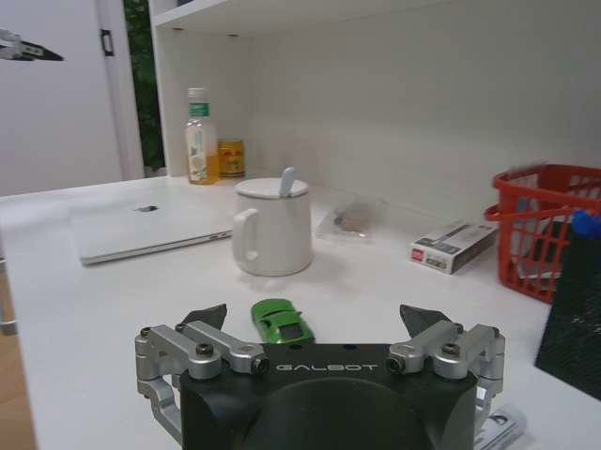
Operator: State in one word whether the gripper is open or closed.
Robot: Open
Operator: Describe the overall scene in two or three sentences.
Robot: A robot gripper reaches over a white surface that holds a small green toy car, a white lidded mug and a flat silver item resembling a closed laptop. A bottle and a yellow can stand at the back left, while a small box and a red plastic basket are on the right. A white panel and shelf are behind them.
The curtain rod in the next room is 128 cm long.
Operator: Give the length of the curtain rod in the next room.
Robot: 128 cm
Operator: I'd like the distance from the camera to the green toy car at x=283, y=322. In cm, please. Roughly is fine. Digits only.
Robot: 28
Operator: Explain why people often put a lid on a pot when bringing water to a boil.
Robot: A lid traps heat and steam, so the water boils faster and uses less energy.
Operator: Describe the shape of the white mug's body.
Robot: Roughly cylindrical
